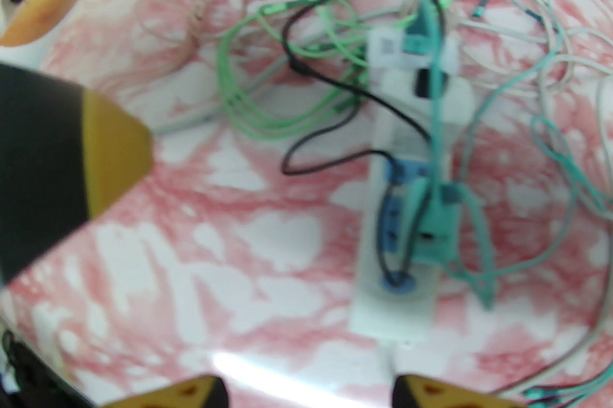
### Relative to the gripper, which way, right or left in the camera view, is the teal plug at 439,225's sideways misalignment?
Right.

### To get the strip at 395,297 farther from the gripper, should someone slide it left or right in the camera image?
Right.

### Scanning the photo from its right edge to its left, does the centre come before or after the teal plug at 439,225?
After.

